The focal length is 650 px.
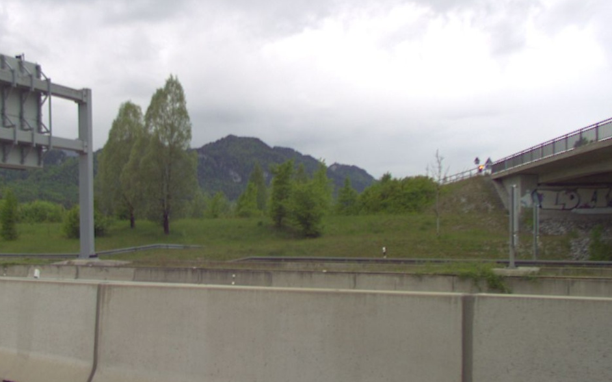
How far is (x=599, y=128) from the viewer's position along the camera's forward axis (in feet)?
152

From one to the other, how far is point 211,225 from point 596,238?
112ft

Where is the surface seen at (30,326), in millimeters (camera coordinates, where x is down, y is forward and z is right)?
(1422, 6564, -2961)

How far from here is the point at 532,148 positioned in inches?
2332

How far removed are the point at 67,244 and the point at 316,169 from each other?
91.8 ft

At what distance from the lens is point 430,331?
4.55 metres

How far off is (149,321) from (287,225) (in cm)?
5862

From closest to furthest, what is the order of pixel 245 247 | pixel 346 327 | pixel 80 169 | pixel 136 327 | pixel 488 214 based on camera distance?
pixel 346 327, pixel 136 327, pixel 80 169, pixel 245 247, pixel 488 214

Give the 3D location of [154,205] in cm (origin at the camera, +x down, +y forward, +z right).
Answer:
(123, 5827, -1381)

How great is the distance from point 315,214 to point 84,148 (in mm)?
29910

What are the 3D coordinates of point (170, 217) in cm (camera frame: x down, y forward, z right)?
(235, 5924, -1246)

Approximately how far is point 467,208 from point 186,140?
27.3 m

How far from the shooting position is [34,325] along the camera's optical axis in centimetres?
654

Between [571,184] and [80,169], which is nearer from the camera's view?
[80,169]

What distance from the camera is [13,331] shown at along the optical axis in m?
6.74

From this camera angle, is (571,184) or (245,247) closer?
(245,247)

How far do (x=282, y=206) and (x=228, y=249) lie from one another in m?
11.1

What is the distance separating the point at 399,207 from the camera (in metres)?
68.5

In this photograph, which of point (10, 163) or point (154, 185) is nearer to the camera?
point (10, 163)

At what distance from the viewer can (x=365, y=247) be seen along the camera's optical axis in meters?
50.9

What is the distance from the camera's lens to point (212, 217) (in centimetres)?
7456

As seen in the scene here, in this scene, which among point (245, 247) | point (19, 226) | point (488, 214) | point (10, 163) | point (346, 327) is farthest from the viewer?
point (19, 226)

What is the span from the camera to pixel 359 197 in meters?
72.4
